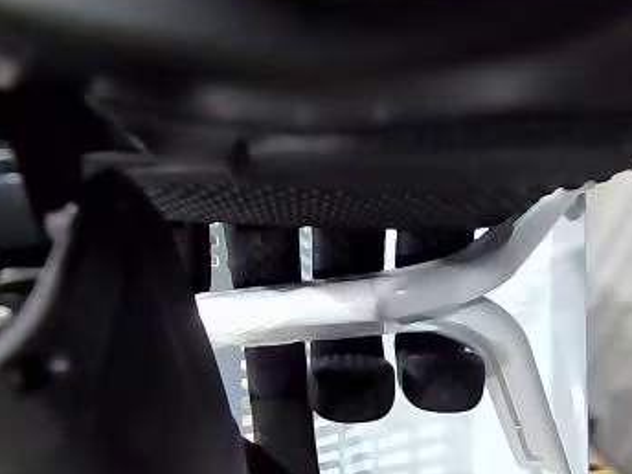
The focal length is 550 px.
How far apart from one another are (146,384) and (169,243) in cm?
1.7

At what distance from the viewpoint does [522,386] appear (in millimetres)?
119

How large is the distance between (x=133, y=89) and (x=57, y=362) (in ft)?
0.084

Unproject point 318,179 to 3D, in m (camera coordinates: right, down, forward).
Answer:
(0.000, -0.006, 0.065)

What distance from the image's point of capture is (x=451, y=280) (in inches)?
3.87

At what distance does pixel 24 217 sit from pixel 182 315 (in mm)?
20

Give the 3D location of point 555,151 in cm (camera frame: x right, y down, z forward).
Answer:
(2.7, -1.0, 6.2)

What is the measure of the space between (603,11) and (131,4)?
1.57 inches

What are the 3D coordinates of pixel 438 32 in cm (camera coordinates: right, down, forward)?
(1.1, -1.8, 5.0)

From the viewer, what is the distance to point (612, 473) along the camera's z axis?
0.660m

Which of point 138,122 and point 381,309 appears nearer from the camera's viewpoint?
point 138,122

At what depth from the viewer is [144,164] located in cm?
6.3

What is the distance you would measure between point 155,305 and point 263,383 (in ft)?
0.236

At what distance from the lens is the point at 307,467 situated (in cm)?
12.4

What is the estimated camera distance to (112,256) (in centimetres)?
5.8

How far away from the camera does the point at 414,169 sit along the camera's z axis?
0.064m

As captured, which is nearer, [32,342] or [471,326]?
[32,342]

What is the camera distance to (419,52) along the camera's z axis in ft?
0.168

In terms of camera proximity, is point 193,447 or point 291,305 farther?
point 291,305

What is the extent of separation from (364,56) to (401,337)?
8.8 centimetres

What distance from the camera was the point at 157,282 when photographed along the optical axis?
63mm
